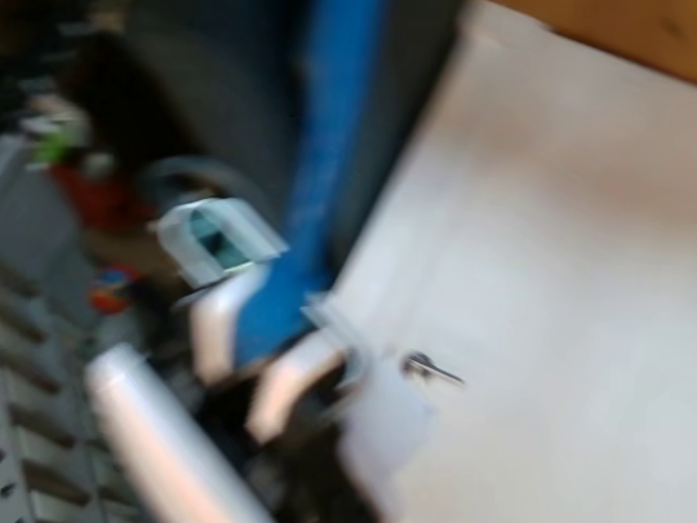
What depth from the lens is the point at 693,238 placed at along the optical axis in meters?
1.811

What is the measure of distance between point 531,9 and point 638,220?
2.090 feet

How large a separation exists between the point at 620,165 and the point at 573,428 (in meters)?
0.653

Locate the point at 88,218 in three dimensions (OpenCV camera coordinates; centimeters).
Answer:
(-124.9, -20.6, 383.3)

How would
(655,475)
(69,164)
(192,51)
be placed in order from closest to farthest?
(192,51)
(655,475)
(69,164)

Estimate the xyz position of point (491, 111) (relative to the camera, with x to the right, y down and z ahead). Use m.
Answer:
(0.369, -0.387, 2.018)

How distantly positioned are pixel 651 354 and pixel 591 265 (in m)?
0.239

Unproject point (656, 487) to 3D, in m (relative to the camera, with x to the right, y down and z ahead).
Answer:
(0.634, 0.465, 1.626)

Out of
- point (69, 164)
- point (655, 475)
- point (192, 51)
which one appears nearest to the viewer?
point (192, 51)

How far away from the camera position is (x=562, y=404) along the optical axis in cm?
171.7

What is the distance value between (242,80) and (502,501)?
3.451 ft

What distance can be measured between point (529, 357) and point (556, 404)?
11.8 cm

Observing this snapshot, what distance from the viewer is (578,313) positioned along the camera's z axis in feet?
5.845

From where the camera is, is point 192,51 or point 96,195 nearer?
point 192,51

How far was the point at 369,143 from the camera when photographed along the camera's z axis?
65.07 inches

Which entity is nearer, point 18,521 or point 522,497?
point 522,497

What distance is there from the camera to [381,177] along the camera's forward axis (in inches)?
73.98

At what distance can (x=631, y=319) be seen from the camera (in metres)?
1.756

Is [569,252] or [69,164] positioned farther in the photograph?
[69,164]

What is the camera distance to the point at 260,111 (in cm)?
123.5

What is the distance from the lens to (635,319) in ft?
5.756

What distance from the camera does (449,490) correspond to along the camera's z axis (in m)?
1.698

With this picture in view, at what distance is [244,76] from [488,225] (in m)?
0.920
